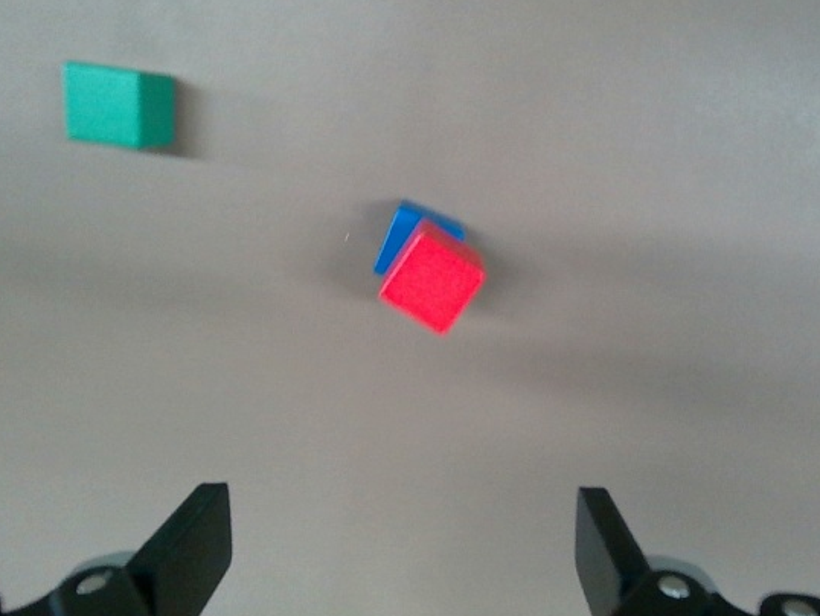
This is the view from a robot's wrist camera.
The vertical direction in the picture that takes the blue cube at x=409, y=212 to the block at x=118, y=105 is up.
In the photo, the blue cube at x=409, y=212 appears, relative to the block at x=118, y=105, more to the right.
